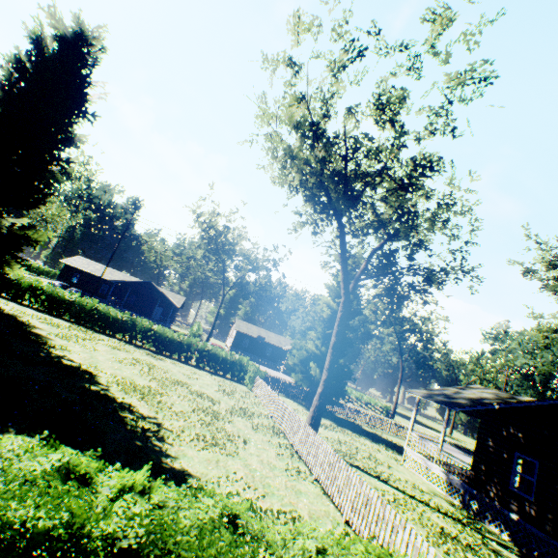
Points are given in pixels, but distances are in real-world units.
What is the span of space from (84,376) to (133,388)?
2112 mm

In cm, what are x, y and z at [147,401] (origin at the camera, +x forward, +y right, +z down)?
(1318, -563, 520)

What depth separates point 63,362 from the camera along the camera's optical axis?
13818 mm

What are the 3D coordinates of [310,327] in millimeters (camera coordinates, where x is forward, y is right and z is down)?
(78989, 7882, 12327)

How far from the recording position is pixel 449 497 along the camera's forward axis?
16951 millimetres

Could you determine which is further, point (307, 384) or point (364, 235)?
point (307, 384)

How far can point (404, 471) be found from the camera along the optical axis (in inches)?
744

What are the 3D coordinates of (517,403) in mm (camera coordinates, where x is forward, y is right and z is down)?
(14935, 11172, 5797)

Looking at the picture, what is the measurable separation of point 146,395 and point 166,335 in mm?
13956

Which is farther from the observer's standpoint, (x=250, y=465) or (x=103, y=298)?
(x=103, y=298)

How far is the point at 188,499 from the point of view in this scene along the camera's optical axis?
438 cm

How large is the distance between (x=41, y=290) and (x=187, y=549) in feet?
94.7

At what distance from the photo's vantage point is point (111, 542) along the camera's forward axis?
3.27 m

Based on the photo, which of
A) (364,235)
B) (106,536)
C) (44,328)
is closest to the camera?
(106,536)

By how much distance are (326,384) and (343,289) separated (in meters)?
5.62

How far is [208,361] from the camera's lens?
27722mm

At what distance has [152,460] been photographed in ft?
27.9

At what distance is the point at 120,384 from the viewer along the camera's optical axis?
14038 millimetres

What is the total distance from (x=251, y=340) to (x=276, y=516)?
2153 inches

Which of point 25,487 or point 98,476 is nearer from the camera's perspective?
point 25,487

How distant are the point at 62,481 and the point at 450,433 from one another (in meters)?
82.2

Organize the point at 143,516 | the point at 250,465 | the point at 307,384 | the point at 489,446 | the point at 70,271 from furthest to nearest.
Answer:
the point at 70,271 > the point at 307,384 > the point at 489,446 > the point at 250,465 > the point at 143,516

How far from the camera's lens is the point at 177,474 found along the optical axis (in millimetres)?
8398
